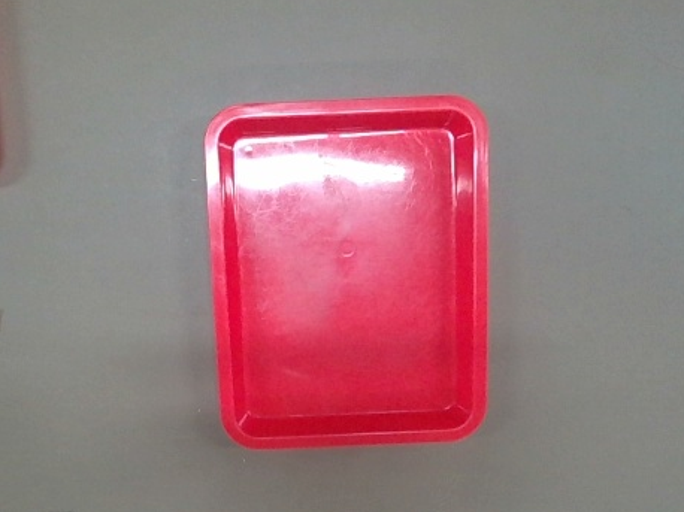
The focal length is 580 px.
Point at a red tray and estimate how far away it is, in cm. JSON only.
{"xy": [350, 205], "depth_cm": 57.3}
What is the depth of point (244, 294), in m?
0.586
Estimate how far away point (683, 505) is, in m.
0.618
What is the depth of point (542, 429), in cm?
60.7
